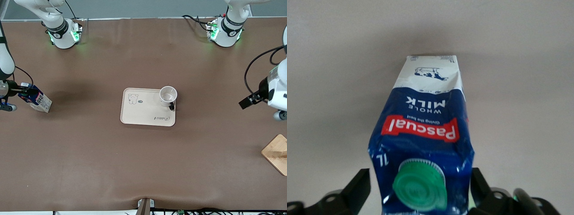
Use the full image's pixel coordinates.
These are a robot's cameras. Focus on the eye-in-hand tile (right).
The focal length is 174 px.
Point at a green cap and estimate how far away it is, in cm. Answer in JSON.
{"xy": [419, 186], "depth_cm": 10.4}
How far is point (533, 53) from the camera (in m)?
0.26
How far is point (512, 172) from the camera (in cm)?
39.9
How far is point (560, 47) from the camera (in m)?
0.26
